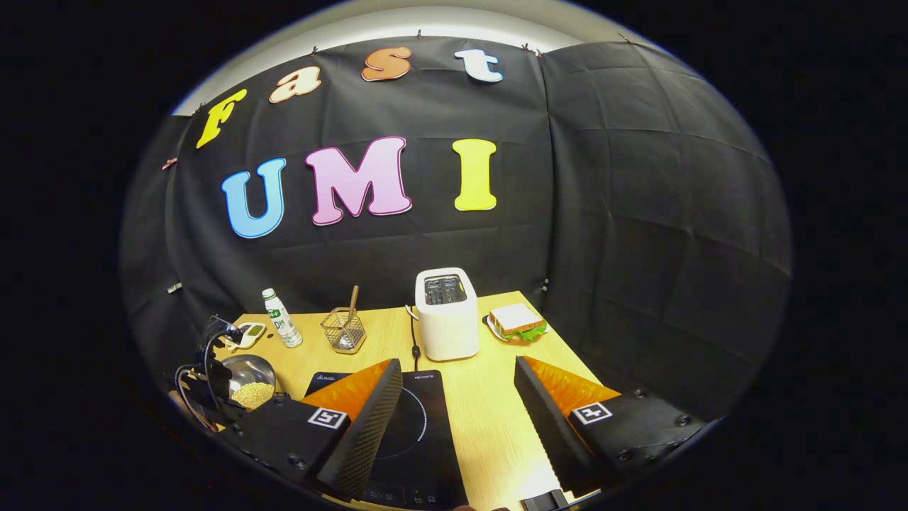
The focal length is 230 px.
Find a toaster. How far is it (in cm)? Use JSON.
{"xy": [445, 295], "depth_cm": 49.3}
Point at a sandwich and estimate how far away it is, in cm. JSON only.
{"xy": [515, 321], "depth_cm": 51.6}
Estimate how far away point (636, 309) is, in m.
0.59
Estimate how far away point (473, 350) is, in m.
0.47
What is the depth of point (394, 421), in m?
0.27
